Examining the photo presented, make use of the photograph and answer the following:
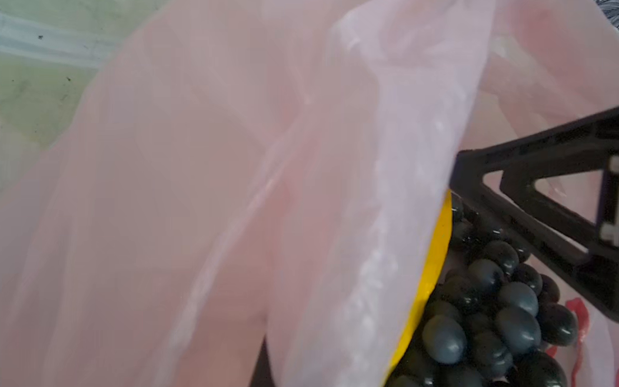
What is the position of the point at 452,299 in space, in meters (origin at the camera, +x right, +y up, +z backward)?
(0.072, -0.048, -0.217)

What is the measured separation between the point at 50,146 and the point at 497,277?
0.223 meters

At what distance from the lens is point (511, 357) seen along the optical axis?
0.192m

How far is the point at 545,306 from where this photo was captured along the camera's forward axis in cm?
21.5

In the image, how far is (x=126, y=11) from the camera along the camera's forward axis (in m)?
0.191

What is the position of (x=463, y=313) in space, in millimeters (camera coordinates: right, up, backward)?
(76, -53, -215)

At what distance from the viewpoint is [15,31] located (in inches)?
6.31

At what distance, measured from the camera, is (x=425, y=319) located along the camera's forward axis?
20.6 cm

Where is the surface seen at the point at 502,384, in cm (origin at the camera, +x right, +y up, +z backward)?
(8.4, -7.6, -19.5)

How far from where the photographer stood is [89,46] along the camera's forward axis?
0.177 meters

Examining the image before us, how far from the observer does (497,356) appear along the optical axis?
7.46 inches

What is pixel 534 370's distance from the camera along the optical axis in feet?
0.625

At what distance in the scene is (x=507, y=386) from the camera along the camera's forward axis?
194 mm
